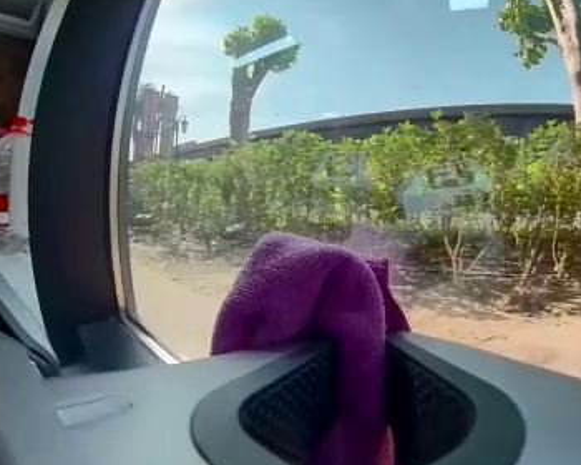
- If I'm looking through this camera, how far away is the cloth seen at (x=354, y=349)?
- around 92 millimeters
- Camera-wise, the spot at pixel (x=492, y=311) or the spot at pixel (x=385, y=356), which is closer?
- the spot at pixel (x=385, y=356)
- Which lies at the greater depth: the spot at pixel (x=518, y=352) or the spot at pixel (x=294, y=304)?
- the spot at pixel (x=518, y=352)
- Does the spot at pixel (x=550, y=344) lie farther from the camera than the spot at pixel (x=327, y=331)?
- yes
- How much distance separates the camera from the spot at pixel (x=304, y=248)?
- around 106 millimeters
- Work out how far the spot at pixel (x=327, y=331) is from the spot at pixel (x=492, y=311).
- around 868 millimeters
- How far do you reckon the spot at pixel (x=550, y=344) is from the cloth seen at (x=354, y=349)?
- around 719 millimeters
